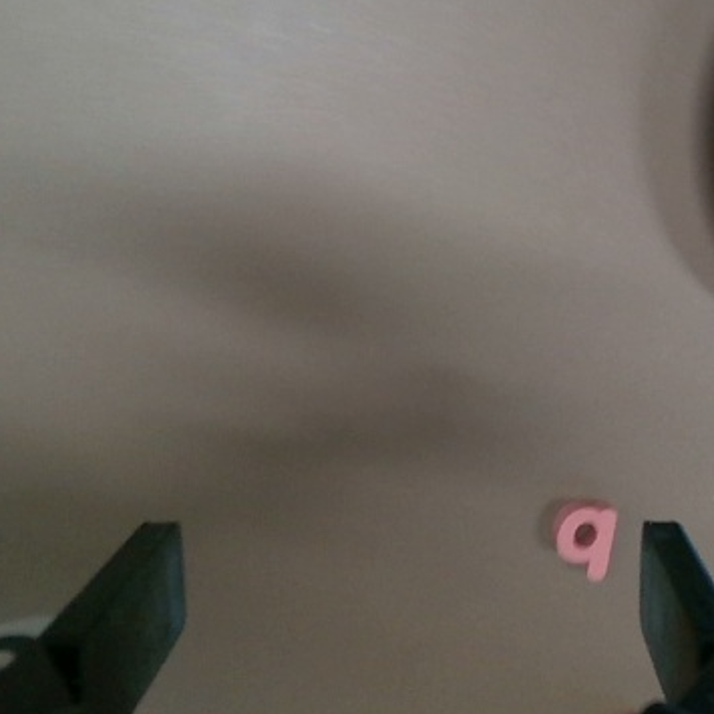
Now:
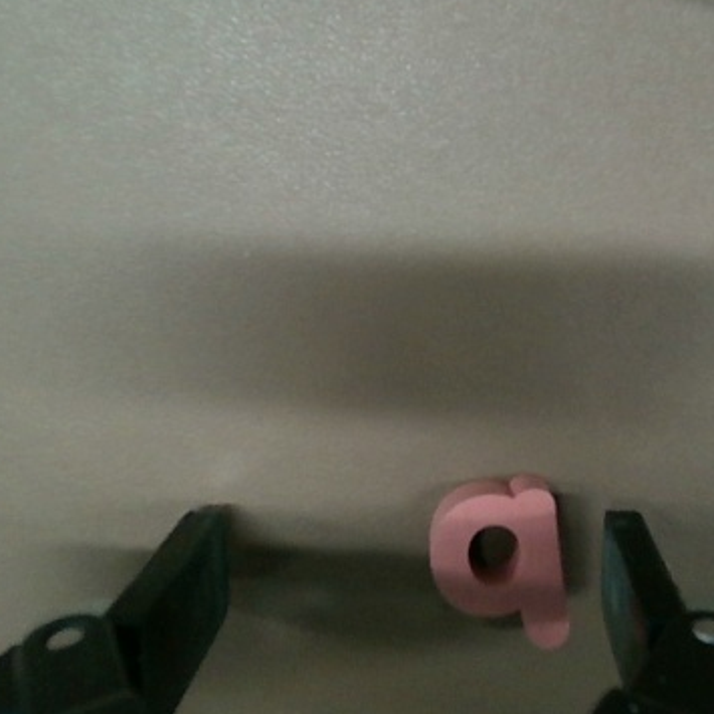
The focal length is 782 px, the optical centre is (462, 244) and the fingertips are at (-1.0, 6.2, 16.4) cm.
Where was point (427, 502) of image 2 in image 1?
[553, 506]
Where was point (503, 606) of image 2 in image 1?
[582, 559]
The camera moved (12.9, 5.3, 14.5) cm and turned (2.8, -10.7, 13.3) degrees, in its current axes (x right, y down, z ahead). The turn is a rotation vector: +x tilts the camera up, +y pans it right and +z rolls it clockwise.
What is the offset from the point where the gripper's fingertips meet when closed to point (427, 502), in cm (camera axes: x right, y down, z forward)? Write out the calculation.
Same point in image 1: (553, 506)
Lens distortion: small
Without the rotation = (553, 506) rotated by (-2.8, 10.7, -13.3) degrees = (776, 515)
Shift in x = 776 - 427 = 349 px
Pixels from centre = 776 - 462 = 314 px
Depth = (focal length · move right - pixels from centre · move ahead) / shift = (782 · 12.9 - 314 · 14.5) / 349 = (10087.8 - 4553) / 349 = 5534.8 / 349 = 15.9 cm
Right of the camera = (x - centre x) · depth / focal length = (427 - 462) · 15.9 / 782 = -0.7 cm
Down from the camera = (y - centre y) · depth / focal length = (502 - 244) · 15.9 / 782 = 5.2 cm
Offset = (right, down, depth) - fingertips = (-0.7, 5.2, 15.9) - (-1.0, 6.2, 16.4) = (0.3, -1.0, -0.5) cm
Is that point where the fingertips would close? yes
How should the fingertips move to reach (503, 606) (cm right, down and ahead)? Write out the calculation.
Same point in image 1: (582, 559)
Lens distortion: small
Without the rotation = (582, 559) rotated by (-2.8, 10.7, -13.3) degrees = (822, 567)
Shift in x = 822 - 503 = 319 px
Pixels from centre = 822 - 462 = 360 px
Depth = (focal length · move right - pixels from centre · move ahead) / shift = (782 · 12.9 - 360 · 14.5) / 319 = (10087.8 - 5220) / 319 = 4867.8 / 319 = 15.3 cm
Right of the camera = (x - centre x) · depth / focal length = (503 - 462) · 15.3 / 782 = 0.8 cm
Down from the camera = (y - centre y) · depth / focal length = (606 - 244) · 15.3 / 782 = 7.1 cm
Offset = (right, down, depth) - fingertips = (0.8, 7.1, 15.3) - (-1.0, 6.2, 16.4) = (1.8, 0.9, -1.1) cm
Is that point where the fingertips would close? yes
